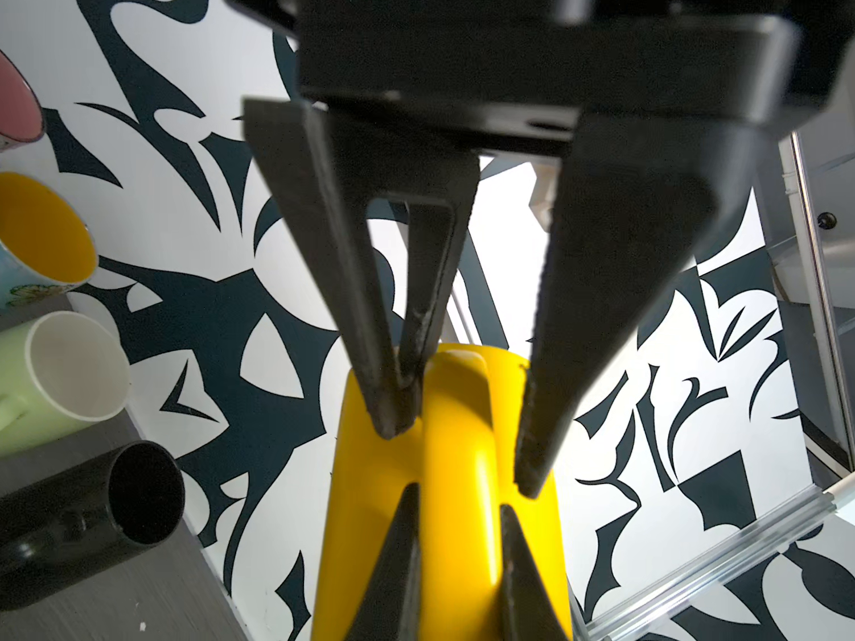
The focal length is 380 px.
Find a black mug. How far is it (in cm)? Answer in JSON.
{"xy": [96, 514], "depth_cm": 27.1}
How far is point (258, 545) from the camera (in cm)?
52.5
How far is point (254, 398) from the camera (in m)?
0.510
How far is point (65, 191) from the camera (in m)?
0.442
